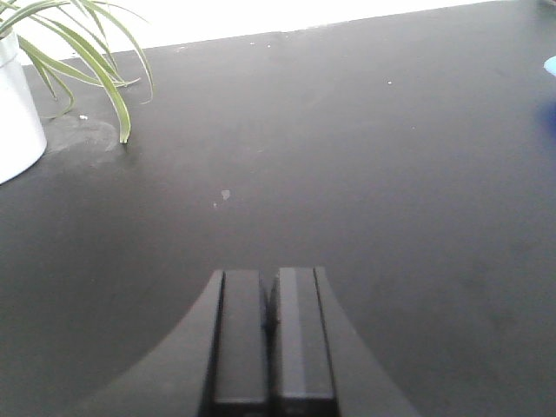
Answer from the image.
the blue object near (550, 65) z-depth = 0.451 m
